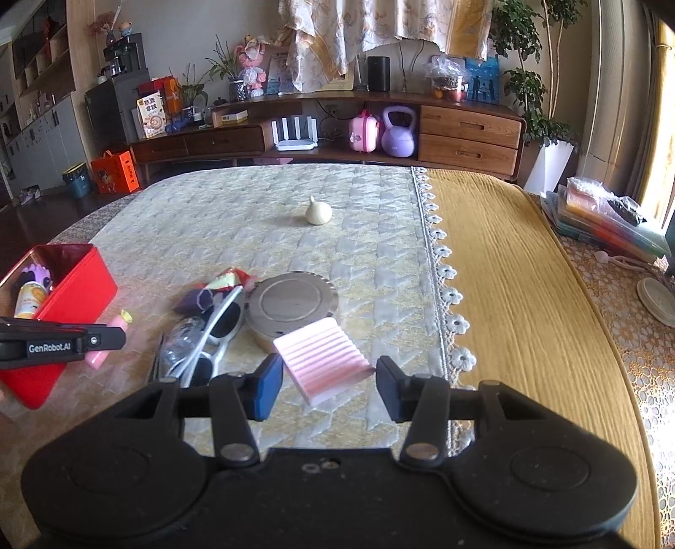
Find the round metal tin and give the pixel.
291,304

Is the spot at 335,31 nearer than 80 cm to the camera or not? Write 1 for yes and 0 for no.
0

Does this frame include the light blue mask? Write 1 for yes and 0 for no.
0

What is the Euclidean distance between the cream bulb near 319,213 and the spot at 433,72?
Around 137.8 cm

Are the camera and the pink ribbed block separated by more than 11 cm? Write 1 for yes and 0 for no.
1

